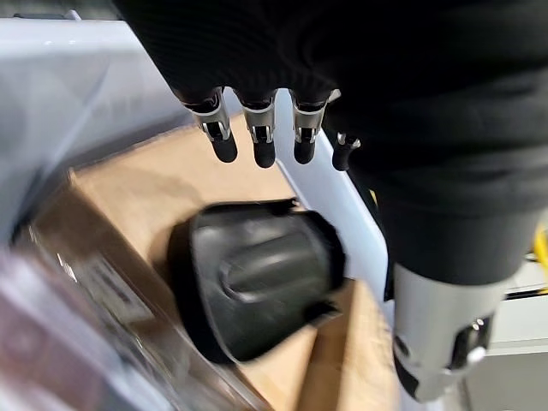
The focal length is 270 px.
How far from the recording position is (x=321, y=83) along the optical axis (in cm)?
7.7

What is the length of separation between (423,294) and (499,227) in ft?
0.083

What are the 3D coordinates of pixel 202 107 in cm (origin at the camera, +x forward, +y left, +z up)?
(12.9, 3.7, 5.5)

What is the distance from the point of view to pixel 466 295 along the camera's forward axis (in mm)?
65

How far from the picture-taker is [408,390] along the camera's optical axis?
0.092 metres

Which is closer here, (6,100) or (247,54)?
(247,54)

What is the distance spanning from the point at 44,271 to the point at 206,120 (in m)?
0.164

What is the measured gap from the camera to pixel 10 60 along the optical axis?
15.7 centimetres

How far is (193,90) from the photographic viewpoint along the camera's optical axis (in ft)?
0.306

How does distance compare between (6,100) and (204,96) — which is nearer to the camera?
(204,96)

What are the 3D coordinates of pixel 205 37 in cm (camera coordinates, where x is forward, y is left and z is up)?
(6.6, 1.8, 4.5)

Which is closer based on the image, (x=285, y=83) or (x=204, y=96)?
(x=285, y=83)

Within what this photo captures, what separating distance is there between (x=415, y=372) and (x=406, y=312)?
0.023 metres

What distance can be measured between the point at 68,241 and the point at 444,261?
0.213 meters

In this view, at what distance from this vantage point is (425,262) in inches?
2.58

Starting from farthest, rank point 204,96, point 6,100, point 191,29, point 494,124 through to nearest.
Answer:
point 6,100 → point 204,96 → point 191,29 → point 494,124

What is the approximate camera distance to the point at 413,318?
0.077 m

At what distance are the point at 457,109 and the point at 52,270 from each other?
0.824ft

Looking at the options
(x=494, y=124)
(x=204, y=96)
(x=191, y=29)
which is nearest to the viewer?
(x=494, y=124)

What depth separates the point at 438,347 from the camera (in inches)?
3.03

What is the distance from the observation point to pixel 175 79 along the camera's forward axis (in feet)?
0.282

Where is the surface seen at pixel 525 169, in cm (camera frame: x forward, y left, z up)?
(4.8, -4.4, 0.9)
